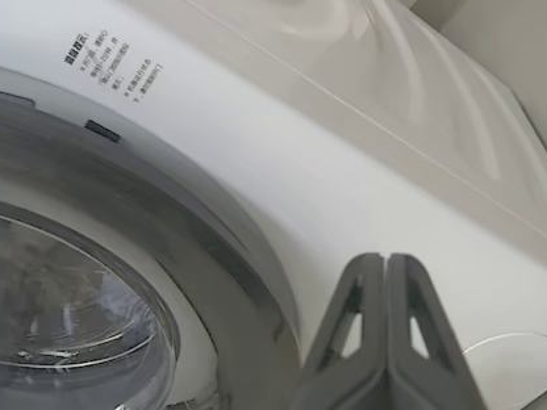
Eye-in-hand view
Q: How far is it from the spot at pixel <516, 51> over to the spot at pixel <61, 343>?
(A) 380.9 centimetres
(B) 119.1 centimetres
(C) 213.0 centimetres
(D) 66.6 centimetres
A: (D)
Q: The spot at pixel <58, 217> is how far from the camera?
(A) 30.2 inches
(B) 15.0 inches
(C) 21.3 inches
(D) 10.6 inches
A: (B)
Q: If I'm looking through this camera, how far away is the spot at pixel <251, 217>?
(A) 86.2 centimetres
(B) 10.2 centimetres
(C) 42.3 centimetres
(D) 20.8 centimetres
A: (C)
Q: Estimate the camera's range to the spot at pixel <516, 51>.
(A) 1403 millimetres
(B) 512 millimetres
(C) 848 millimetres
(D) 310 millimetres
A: (C)
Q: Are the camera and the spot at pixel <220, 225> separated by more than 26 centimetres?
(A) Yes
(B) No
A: (A)
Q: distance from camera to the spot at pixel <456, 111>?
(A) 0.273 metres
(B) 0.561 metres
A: (B)
